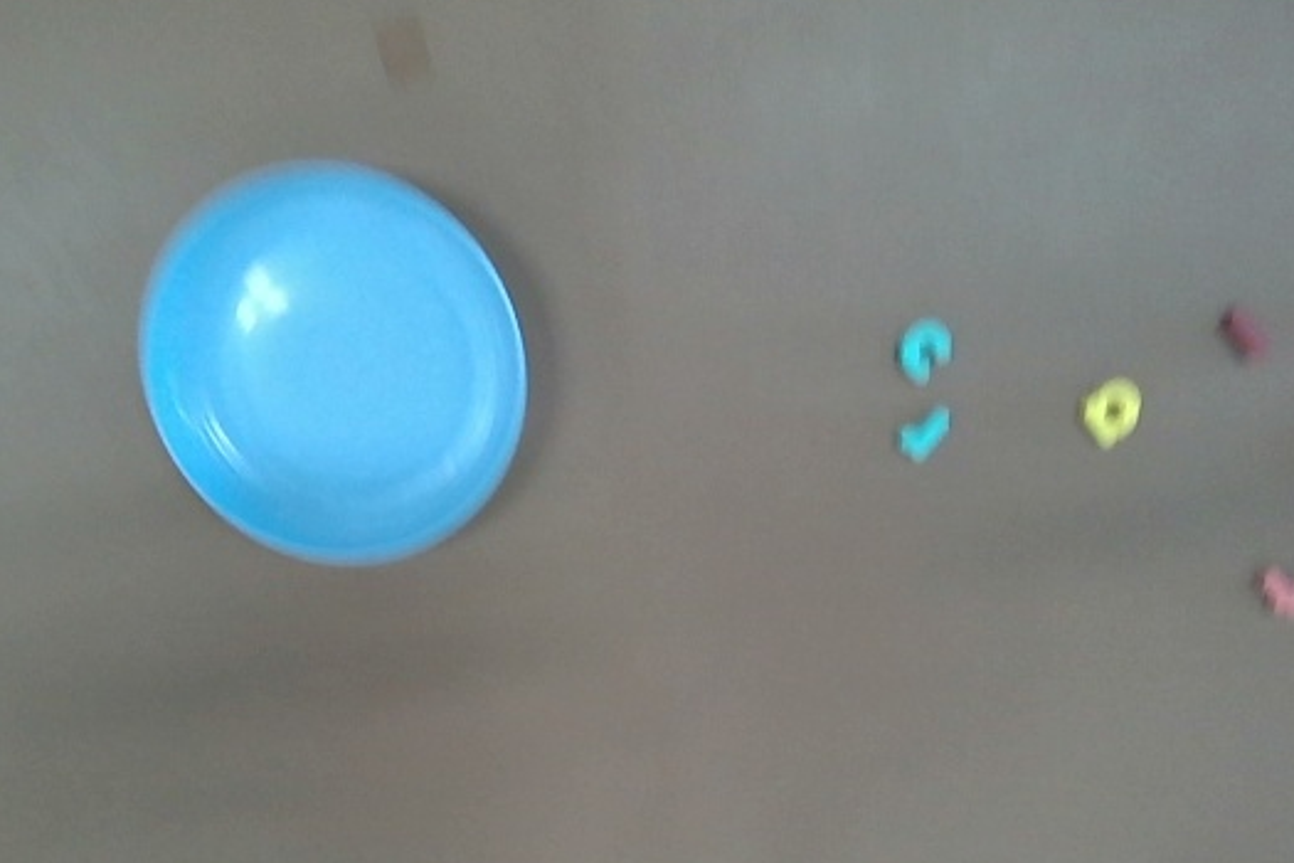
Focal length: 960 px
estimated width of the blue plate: 19.8 centimetres.
